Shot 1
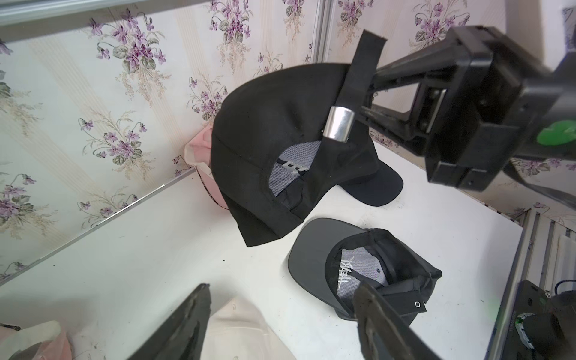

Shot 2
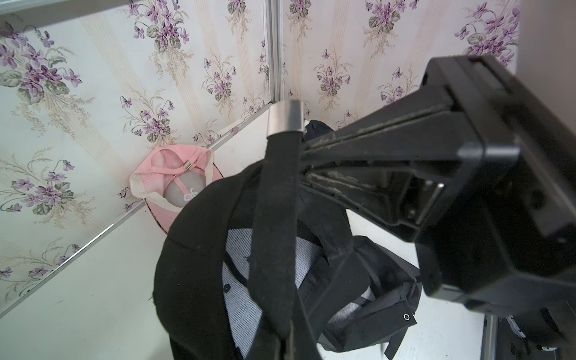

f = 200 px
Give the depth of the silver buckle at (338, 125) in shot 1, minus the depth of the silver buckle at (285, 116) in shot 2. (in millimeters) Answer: 45
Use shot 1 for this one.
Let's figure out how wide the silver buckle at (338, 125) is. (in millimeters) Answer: 18
